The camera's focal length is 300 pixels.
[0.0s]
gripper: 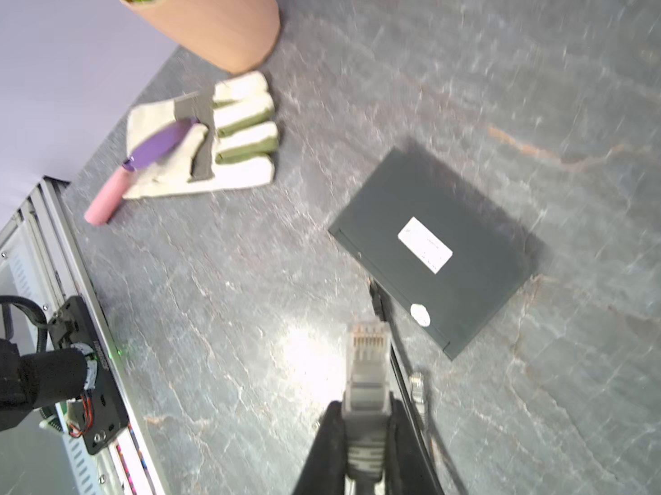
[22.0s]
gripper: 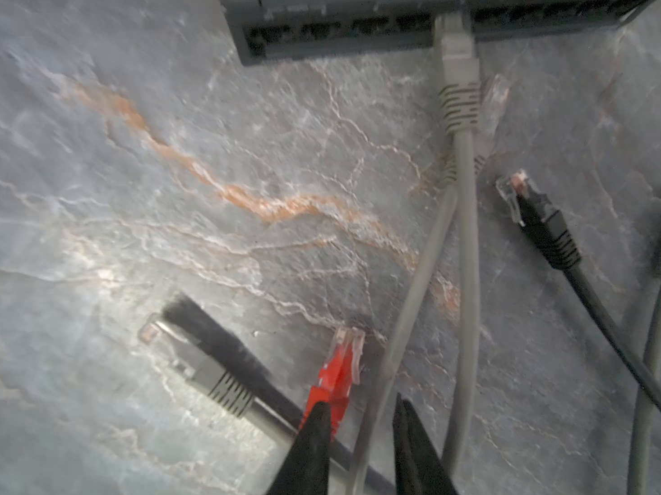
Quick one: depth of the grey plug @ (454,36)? 9.8 centimetres
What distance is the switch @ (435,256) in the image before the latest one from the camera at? 25.5 centimetres
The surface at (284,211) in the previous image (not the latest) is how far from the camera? 35.6 centimetres
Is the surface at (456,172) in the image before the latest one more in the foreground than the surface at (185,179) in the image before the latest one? yes
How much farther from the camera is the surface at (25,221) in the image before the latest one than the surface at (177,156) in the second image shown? 45.3 centimetres
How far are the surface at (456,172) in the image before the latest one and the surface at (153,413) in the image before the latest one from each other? 44.5 centimetres
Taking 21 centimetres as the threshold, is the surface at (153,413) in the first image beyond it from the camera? yes
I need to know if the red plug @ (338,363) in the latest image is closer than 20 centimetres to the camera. yes
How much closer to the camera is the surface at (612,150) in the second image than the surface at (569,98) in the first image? 12.3 centimetres
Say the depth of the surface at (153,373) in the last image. 11.7 centimetres
